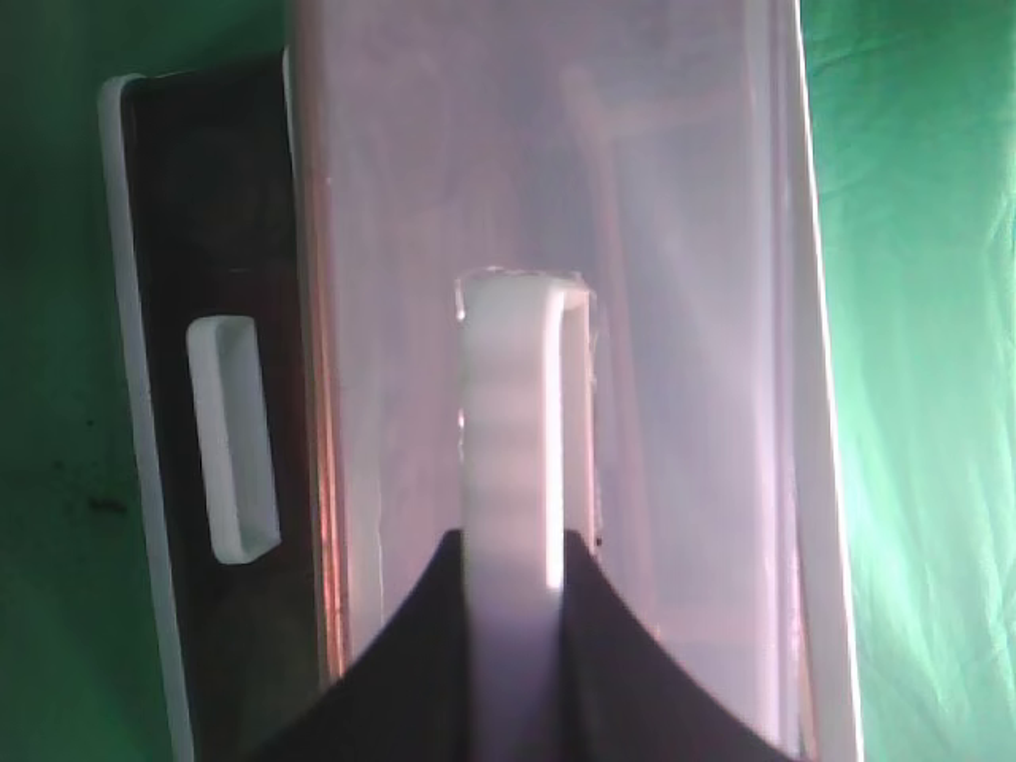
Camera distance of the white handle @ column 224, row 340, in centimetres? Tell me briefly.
It's 35.9 centimeters away.
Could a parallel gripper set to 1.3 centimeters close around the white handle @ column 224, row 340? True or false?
false
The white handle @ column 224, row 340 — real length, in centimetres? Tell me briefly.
It's about 11.1 centimeters long.
